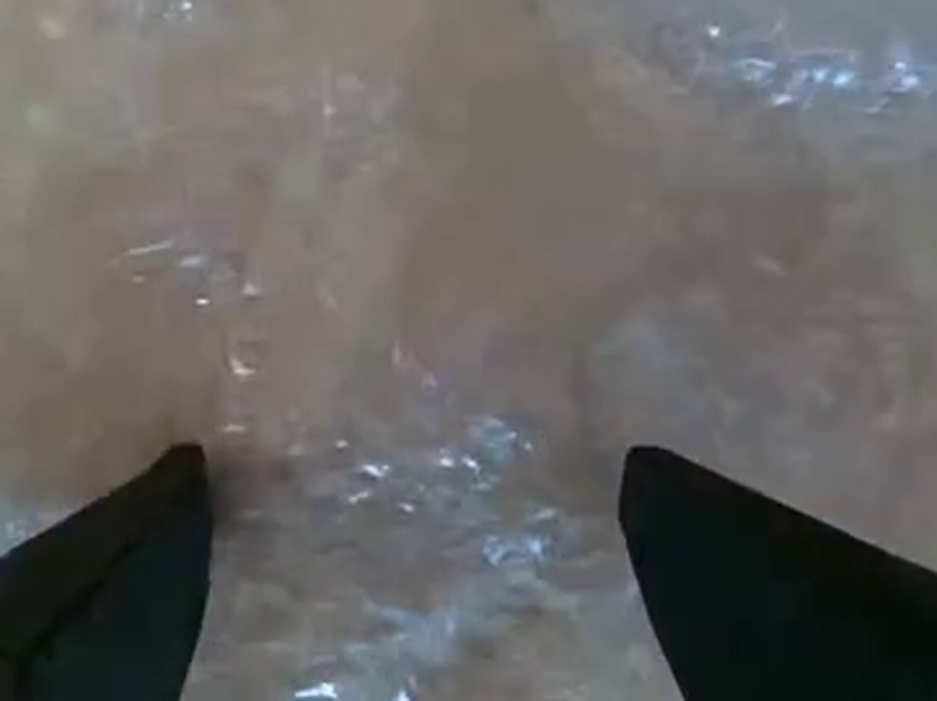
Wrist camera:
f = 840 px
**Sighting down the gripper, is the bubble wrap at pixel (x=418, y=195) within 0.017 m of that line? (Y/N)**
N

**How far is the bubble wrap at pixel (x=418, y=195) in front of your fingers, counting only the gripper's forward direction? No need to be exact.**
Close to 2 cm.

